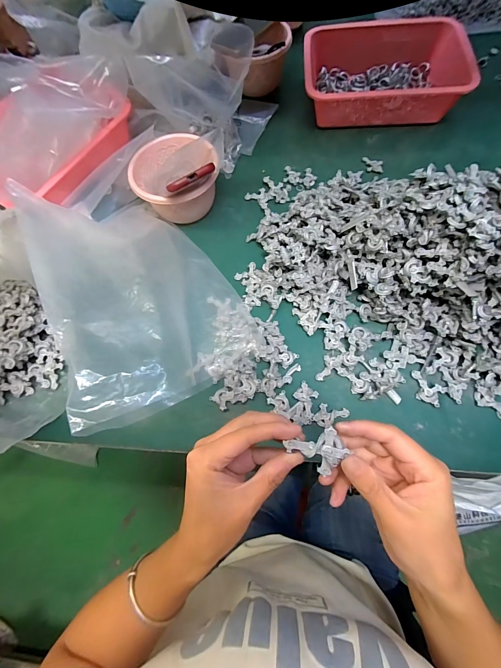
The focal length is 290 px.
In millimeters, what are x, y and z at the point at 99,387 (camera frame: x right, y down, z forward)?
(-152, 54, 294)

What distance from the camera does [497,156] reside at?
1.789 ft

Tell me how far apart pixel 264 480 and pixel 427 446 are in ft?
0.91

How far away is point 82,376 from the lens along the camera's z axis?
288 mm

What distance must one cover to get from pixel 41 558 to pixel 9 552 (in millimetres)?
115

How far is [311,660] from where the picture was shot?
7.50 inches

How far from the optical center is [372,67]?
0.65m

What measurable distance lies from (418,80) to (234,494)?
0.87 meters

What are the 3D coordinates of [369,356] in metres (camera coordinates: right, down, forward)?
(0.173, 0.033, 0.425)

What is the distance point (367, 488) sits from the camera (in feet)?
0.67

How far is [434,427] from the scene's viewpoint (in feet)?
1.25

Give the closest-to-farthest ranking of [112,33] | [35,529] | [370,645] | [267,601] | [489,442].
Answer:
[370,645] < [267,601] < [489,442] < [112,33] < [35,529]

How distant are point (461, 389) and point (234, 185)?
513 mm

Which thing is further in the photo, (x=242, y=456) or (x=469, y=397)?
(x=469, y=397)

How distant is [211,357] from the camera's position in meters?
0.44

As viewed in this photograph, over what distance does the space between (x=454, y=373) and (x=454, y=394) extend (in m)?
0.03

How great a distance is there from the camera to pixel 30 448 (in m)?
1.04

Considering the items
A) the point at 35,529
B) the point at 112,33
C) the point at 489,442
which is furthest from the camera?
the point at 35,529

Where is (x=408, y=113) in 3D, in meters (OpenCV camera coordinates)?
(0.322, -0.448, 0.592)

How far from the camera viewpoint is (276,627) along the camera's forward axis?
208mm

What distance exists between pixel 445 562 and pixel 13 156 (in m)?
0.72

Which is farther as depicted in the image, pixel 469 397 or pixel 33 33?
pixel 33 33

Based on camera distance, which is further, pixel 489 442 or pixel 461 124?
pixel 461 124
